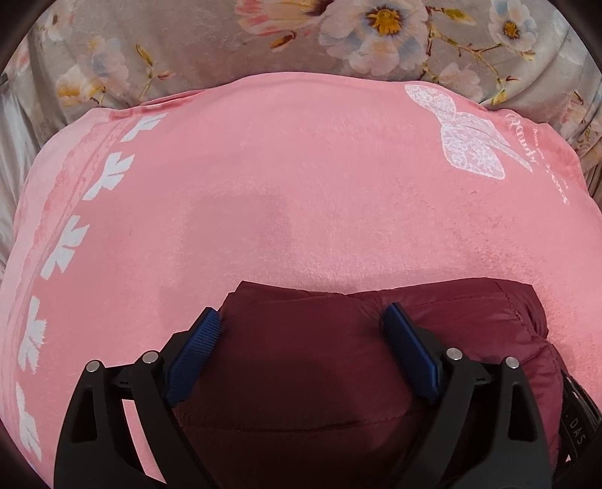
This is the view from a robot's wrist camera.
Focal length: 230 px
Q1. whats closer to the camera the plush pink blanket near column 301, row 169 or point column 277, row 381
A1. Between point column 277, row 381 and the plush pink blanket near column 301, row 169, the nearer to the camera turns out to be point column 277, row 381.

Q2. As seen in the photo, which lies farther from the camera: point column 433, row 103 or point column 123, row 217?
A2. Of point column 433, row 103 and point column 123, row 217, the one sitting further away is point column 433, row 103.

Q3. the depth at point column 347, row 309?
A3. Point column 347, row 309 lies at roughly 13.3 cm from the camera.

